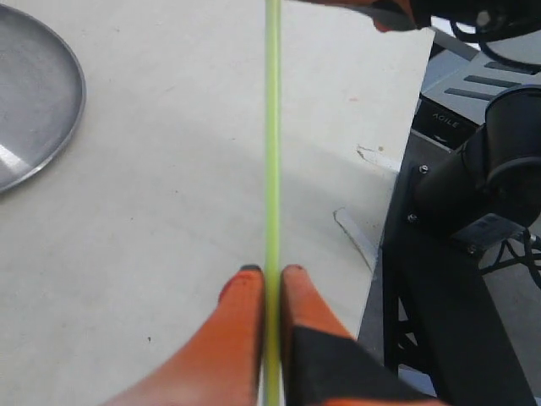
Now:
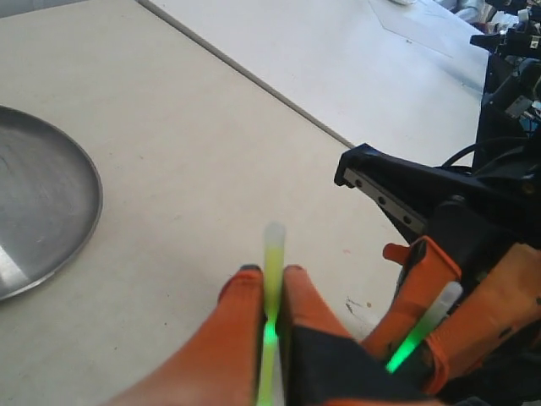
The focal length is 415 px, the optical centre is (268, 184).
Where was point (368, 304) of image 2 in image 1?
[381, 148]
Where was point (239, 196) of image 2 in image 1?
[231, 58]
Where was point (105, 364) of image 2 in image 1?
[125, 233]
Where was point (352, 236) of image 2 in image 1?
[358, 83]
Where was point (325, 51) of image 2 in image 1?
out of view
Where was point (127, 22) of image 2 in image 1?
out of view
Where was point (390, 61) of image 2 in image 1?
out of view
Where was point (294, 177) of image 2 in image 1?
[289, 29]
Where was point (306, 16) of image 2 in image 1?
out of view
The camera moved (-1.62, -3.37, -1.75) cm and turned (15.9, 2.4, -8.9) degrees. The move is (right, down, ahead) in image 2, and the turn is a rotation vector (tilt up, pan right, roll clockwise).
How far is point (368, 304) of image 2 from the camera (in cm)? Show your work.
Same point in image 1: (381, 148)
Lens distortion: small
With the camera's turn undone = (381, 148) rotated by (-15.9, -2.4, 8.9) degrees = (360, 281)
Parallax in y = 281 - 304 = -23 px
Pixels from centre = 281 - 184 = 97 px
Depth = (focal length * move down - pixels from centre * move ahead) / parallax = (415 * (-3.37) - 97 * (-1.75)) / (-23) = (-1398.55 - (-169.75)) / (-23) = -1228.8 / (-23) = 53.4 cm
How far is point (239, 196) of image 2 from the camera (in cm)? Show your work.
Same point in image 1: (231, 58)
Lens distortion: small
With the camera's turn undone = (231, 58) rotated by (-15.9, -2.4, 8.9) degrees = (226, 171)
Parallax in y = 171 - 196 = -25 px
Pixels from centre = 171 - 184 = -13 px
Depth = (focal length * move down - pixels from centre * move ahead) / parallax = (415 * (-3.37) - (-13) * (-1.75)) / (-25) = (-1398.55 - 22.75) / (-25) = -1421.3 / (-25) = 56.9 cm
